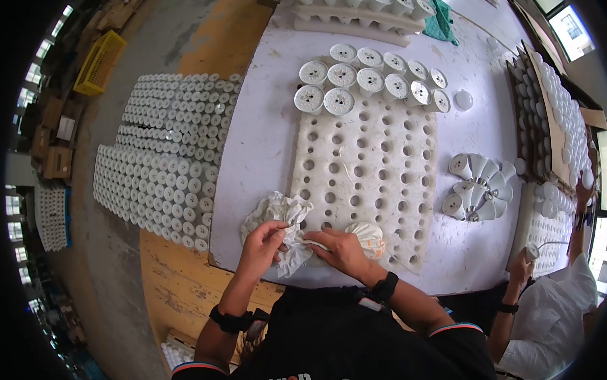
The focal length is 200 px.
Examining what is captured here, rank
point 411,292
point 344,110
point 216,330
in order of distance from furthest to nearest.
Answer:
point 344,110, point 411,292, point 216,330

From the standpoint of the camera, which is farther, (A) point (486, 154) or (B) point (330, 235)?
(A) point (486, 154)

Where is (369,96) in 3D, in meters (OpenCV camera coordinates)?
(0.164, -0.236, 0.457)

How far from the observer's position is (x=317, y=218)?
46.5 centimetres

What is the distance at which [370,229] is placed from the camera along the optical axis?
415 millimetres

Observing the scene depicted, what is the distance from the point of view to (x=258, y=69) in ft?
1.679

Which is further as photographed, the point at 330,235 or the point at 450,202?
the point at 450,202

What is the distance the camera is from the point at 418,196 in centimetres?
45.1

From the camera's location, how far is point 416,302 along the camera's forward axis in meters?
0.268

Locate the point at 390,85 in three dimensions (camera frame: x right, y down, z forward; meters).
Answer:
(0.201, -0.244, 0.399)

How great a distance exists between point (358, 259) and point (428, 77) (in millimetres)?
482

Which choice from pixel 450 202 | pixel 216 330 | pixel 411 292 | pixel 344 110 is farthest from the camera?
pixel 450 202

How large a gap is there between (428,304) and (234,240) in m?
0.470

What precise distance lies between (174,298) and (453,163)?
83.37 inches

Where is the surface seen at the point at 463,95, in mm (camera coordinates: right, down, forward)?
(528, -316, 463)

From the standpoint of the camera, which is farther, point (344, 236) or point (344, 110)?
point (344, 110)

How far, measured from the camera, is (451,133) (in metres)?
0.483

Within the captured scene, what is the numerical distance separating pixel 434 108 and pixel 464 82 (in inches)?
10.11

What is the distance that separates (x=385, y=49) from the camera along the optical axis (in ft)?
1.609

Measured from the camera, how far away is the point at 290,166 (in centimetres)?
50.7

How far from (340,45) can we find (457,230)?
0.618 metres

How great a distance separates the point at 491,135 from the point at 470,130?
12.6 cm

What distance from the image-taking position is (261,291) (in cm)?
126.1
